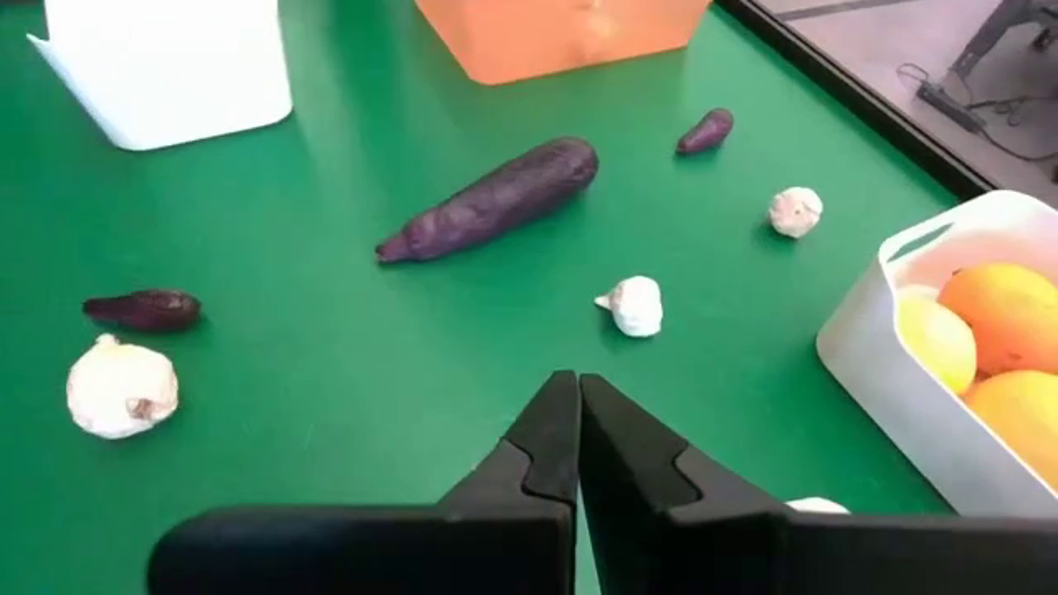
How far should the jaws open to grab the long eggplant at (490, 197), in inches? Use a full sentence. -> The real-world width of the long eggplant at (490, 197) is close to 1.5 in.
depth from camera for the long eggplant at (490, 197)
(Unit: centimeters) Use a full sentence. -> The range from the camera to the long eggplant at (490, 197) is 33.5 cm.
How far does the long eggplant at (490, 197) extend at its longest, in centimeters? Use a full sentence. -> In real life, the long eggplant at (490, 197) is about 15.8 cm long.
